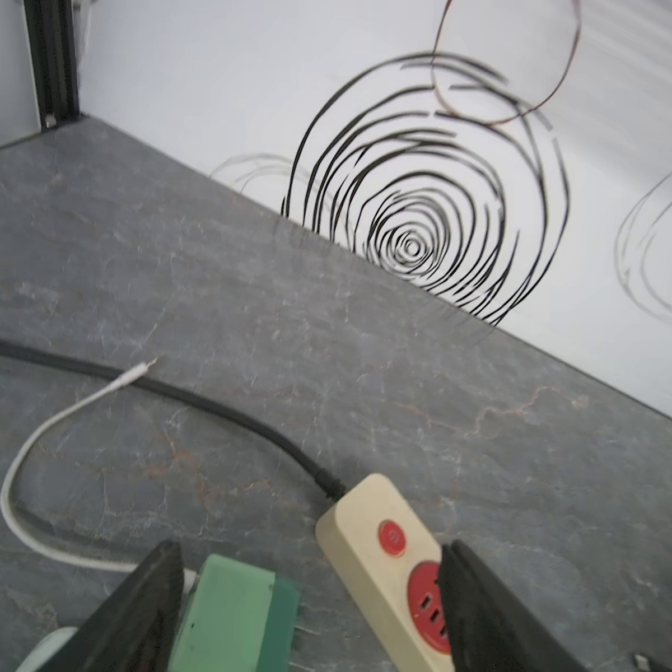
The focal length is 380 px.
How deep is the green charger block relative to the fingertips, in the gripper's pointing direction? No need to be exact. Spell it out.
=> twenty-six millimetres
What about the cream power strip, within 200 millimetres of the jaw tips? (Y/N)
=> Y
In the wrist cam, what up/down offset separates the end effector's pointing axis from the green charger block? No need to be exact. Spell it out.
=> eighty-four millimetres down
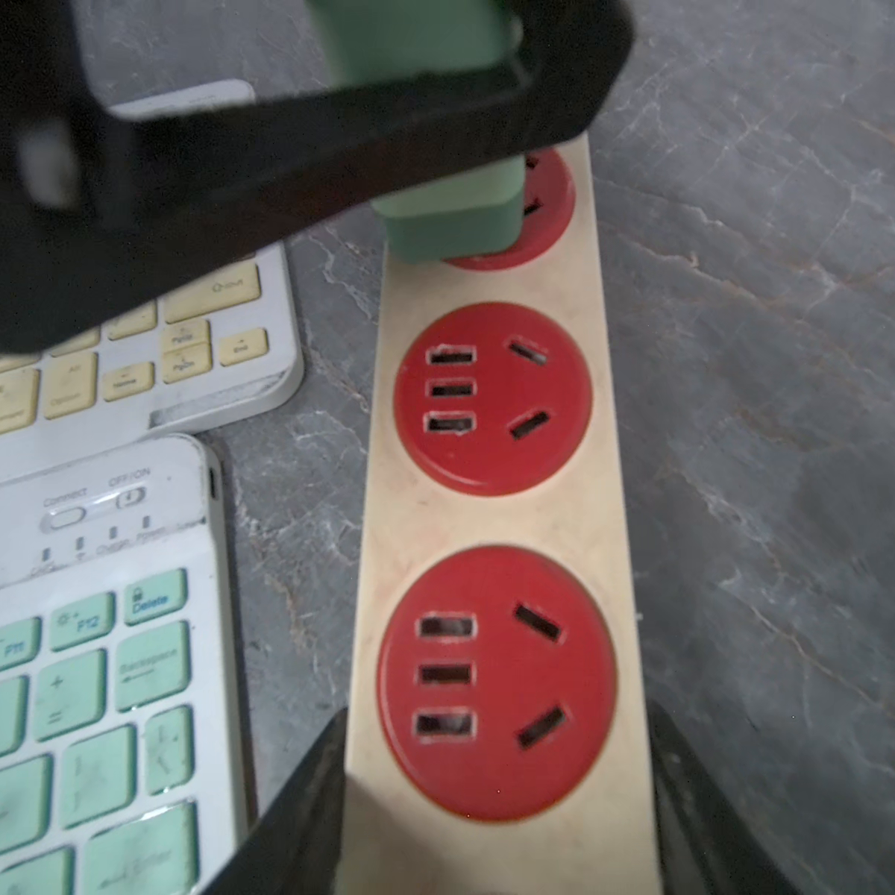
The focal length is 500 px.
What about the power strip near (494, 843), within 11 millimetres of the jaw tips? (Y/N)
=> N
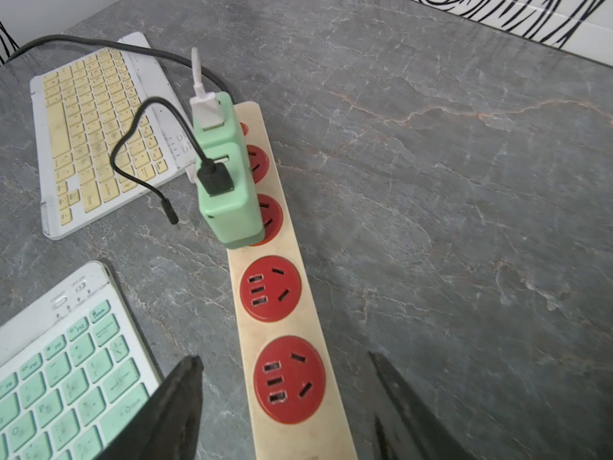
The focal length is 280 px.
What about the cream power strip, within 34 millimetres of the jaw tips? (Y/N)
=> N
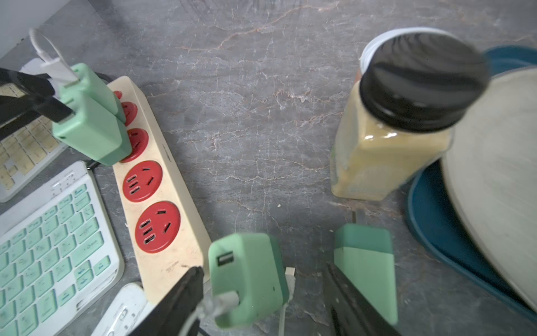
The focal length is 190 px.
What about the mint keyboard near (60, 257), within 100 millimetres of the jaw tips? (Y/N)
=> N
